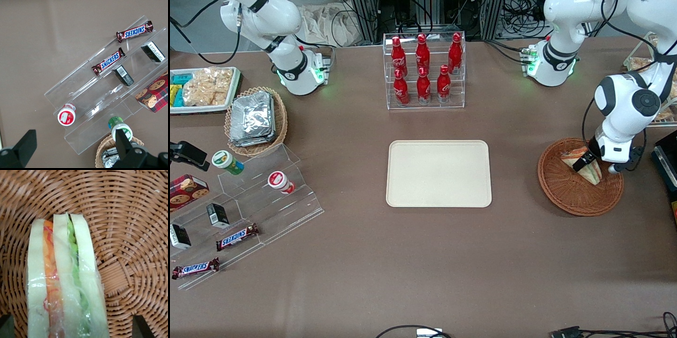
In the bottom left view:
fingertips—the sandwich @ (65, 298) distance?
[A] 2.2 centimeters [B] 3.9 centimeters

B

